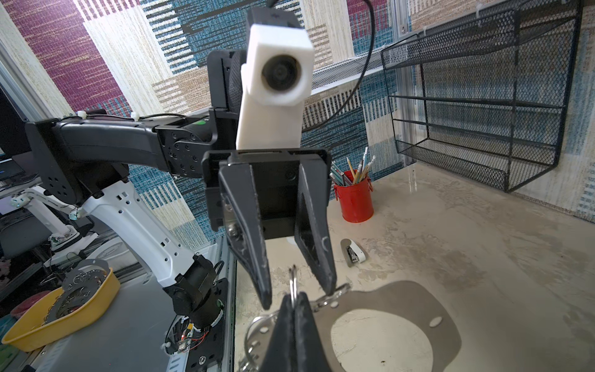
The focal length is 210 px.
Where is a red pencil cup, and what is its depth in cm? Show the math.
Position in the image: (354, 197)
Edges: (340, 205), (370, 198)
Apparent span = √((370 − 340)² + (205 − 198)²) = 31 px
Real span ≈ 8.4 cm
Depth = focal length × real span / apparent span = 210 × 8.4 / 31 = 56.9 cm
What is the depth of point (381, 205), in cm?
62.9
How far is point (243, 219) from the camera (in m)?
0.139
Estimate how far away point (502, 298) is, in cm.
33.6
